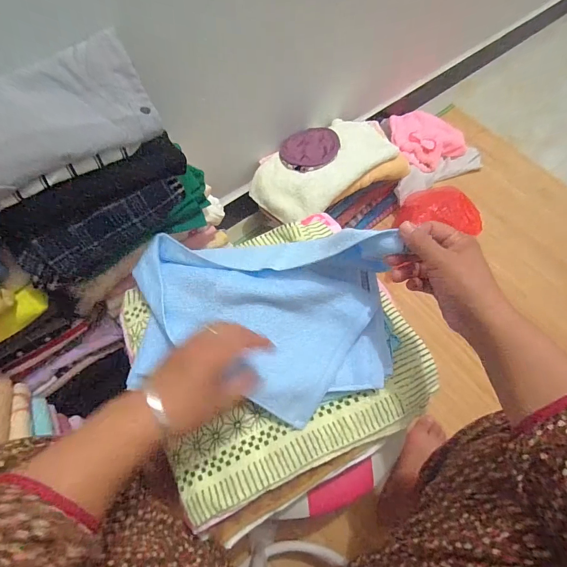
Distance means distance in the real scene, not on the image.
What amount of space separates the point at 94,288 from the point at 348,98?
816 millimetres

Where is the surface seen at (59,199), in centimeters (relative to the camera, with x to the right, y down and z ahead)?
(-27.7, -10.5, 41.9)

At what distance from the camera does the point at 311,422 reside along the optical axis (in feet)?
1.38

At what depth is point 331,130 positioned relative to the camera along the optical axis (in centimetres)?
79.9

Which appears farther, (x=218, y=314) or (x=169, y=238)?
(x=169, y=238)

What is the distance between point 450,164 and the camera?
3.281ft

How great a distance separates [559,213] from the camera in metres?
1.01

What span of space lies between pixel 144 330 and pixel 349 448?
0.31 metres

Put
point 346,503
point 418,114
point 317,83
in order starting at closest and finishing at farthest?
point 346,503 < point 317,83 < point 418,114

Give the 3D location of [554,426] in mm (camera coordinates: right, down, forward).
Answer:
(197, 104, 245)

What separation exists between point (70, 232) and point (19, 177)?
0.272 feet

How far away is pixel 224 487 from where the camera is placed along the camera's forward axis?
0.39 meters

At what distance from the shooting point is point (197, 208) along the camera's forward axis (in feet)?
1.82

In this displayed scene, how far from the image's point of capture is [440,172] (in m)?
1.01

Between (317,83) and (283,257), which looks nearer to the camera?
(283,257)

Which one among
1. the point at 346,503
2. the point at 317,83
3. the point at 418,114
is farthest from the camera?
the point at 418,114

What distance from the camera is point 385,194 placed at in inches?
34.99

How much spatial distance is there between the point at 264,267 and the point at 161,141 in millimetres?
241

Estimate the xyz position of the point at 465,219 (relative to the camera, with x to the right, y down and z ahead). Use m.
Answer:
(0.438, -0.153, 0.811)

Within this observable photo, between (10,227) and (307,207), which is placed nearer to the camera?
(10,227)

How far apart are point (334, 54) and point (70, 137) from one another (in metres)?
0.75

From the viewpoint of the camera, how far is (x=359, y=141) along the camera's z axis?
0.76 m

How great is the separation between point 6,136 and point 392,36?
96.9cm
